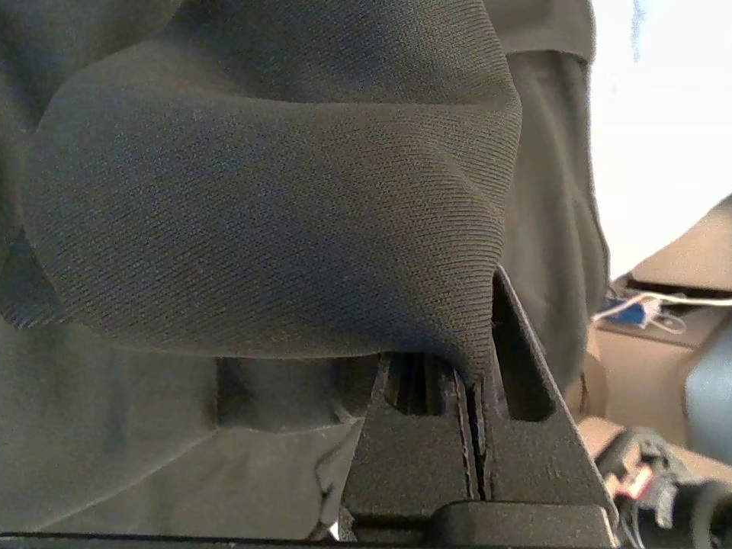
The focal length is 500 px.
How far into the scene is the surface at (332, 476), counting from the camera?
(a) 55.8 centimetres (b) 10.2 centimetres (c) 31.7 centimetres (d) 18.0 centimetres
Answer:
(c)
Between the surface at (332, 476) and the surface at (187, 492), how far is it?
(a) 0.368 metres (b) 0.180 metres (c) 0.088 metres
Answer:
(c)
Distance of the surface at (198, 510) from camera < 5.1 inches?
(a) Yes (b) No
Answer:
(b)
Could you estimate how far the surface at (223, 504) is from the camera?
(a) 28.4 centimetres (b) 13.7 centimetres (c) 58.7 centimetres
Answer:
(a)
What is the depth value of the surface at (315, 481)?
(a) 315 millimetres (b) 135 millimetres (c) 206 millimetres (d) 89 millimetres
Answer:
(a)
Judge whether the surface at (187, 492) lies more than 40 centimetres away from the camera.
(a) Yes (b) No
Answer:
(b)
